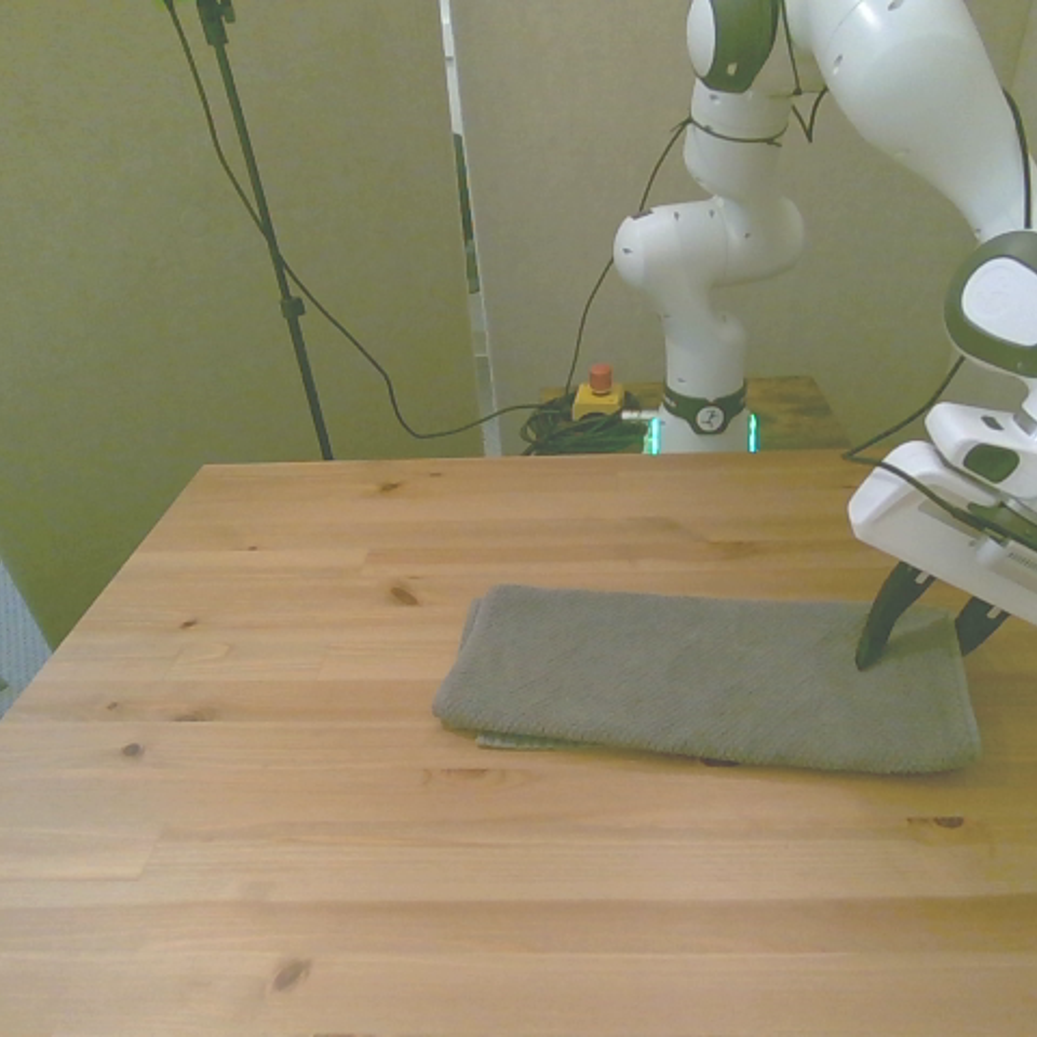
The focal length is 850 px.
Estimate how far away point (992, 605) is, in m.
0.61
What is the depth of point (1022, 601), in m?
0.60
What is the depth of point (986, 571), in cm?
59.3
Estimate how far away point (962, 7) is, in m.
0.63
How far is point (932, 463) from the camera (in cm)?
55.4
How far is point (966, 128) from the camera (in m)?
0.65
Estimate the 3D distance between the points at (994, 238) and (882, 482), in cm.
17.8
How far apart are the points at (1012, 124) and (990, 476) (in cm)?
30.4
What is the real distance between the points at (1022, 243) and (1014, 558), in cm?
20.9
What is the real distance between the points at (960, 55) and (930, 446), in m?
0.29
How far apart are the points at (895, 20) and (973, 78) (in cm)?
7.2
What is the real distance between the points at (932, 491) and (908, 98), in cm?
30.2
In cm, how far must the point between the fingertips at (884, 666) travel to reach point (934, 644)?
4.0
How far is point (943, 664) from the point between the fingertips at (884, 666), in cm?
4.2
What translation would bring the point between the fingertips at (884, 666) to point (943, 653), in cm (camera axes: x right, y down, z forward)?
3.5, -1.4, -2.5
